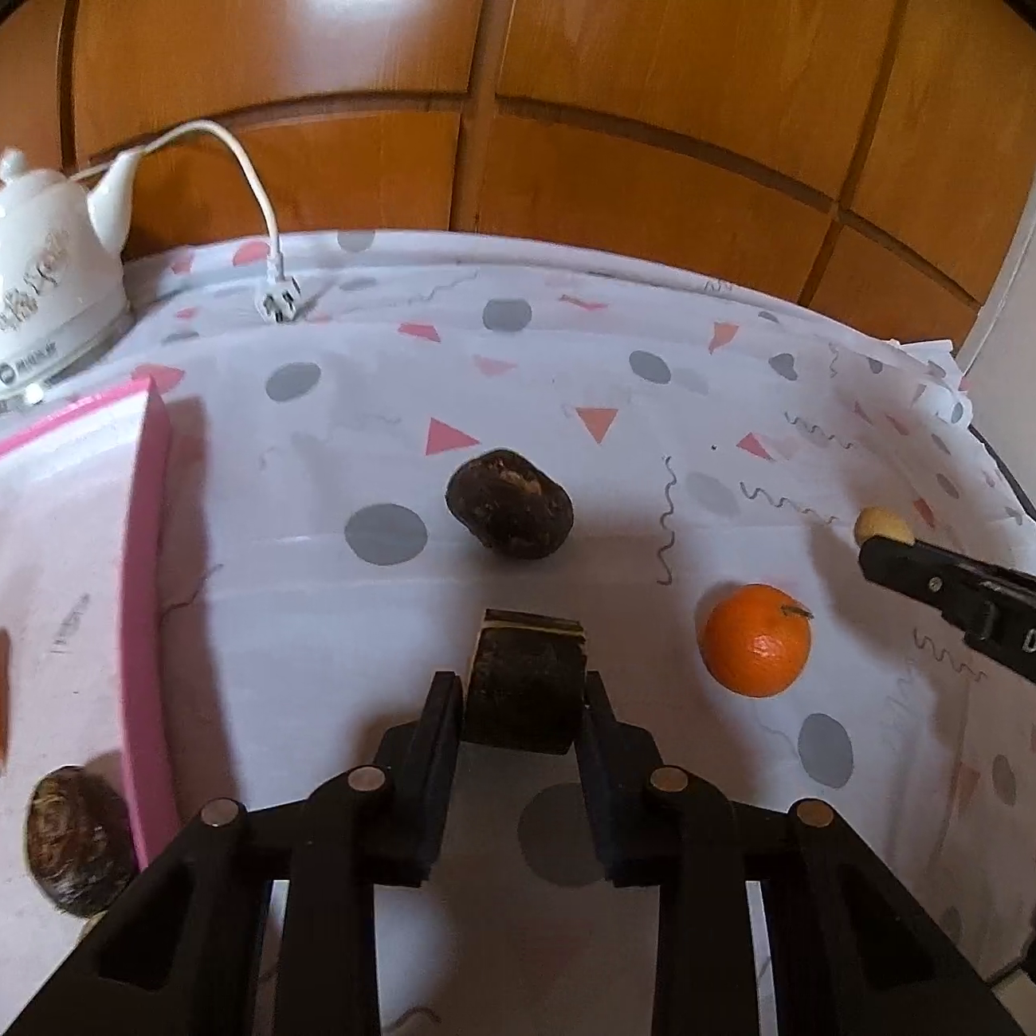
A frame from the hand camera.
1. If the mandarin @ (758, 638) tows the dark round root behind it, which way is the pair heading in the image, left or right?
Right.
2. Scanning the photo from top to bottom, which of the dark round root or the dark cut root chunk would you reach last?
The dark cut root chunk.
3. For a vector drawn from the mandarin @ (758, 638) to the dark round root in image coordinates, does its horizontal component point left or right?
Left.
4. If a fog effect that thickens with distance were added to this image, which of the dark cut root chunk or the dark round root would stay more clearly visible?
The dark cut root chunk.
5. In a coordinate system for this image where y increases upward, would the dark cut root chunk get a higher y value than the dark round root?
No.
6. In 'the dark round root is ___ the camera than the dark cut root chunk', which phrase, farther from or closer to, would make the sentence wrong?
Closer to.
